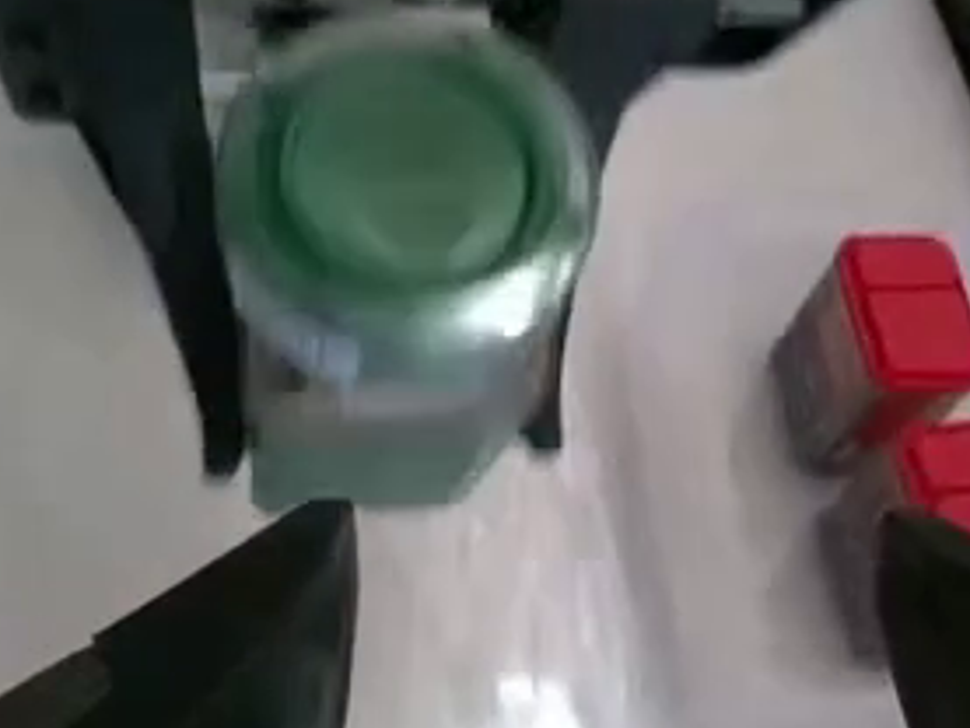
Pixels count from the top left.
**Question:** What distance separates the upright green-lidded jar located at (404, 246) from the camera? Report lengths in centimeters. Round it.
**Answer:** Around 13 cm

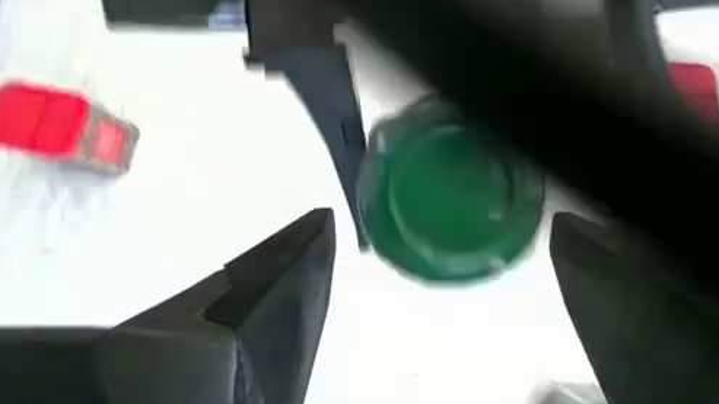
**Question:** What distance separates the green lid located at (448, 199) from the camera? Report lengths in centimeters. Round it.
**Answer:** Around 11 cm

